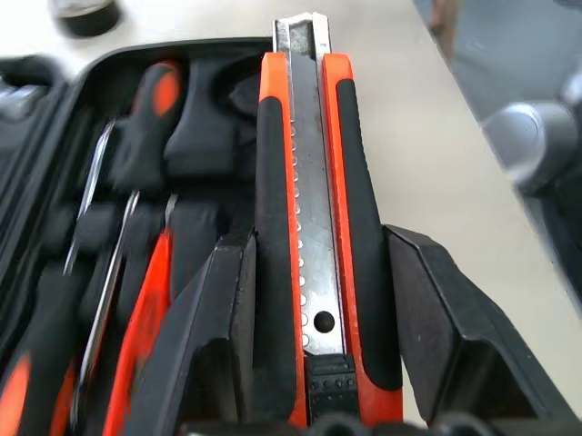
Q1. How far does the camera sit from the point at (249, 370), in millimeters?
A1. approximately 69 mm

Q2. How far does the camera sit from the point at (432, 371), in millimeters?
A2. approximately 63 mm

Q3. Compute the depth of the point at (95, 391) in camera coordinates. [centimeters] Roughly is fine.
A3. approximately 13 cm

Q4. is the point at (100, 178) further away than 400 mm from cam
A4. no

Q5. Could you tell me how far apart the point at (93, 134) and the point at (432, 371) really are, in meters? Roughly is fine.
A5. approximately 0.20 m

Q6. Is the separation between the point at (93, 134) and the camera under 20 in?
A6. yes

